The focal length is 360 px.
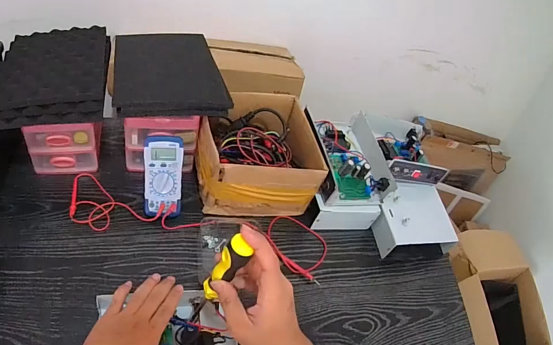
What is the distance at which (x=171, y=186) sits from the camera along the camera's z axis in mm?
587

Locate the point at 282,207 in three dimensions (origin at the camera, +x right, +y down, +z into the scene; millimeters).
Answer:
(11, 63, 649)

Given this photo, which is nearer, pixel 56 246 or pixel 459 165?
pixel 56 246

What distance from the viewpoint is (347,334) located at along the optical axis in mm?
571

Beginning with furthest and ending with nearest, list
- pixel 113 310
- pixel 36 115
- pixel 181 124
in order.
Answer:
pixel 181 124, pixel 36 115, pixel 113 310

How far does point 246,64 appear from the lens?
3.209 ft

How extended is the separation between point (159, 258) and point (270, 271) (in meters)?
0.283

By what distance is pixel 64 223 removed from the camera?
1.741 ft

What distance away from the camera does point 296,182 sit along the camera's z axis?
60.3 centimetres

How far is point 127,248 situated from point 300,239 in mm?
315

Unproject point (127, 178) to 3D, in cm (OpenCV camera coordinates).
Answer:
(-28.9, 0.9, 65.1)

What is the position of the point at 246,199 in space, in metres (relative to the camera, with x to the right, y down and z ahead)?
(-0.052, 0.046, 0.617)

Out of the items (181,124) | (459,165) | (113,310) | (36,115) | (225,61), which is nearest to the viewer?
(113,310)

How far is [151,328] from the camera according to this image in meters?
0.395

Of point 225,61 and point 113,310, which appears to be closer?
point 113,310

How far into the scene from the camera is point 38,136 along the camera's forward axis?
52.8 cm

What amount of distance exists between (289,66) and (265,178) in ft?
1.914

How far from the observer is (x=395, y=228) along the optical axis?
688mm

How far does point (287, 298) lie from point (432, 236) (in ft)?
1.587

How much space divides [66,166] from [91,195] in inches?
3.27

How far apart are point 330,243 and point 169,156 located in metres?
0.348

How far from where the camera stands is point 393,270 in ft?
2.298
